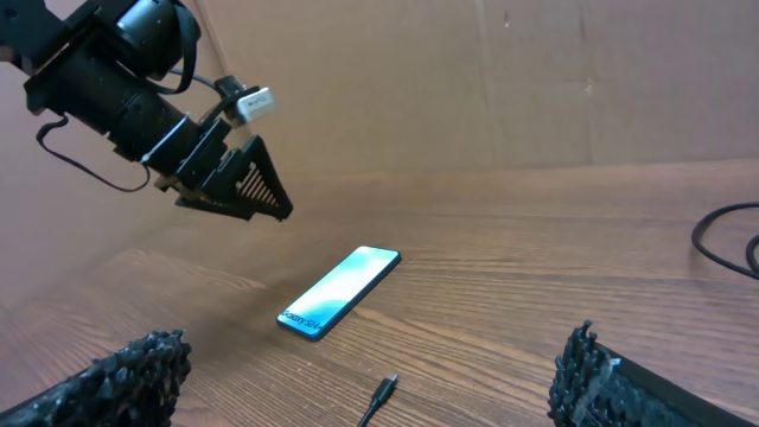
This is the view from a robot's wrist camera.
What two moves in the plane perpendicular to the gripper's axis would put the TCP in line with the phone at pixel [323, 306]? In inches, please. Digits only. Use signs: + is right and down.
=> -2.4, 8.2
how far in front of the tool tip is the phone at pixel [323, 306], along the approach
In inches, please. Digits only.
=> 11.0
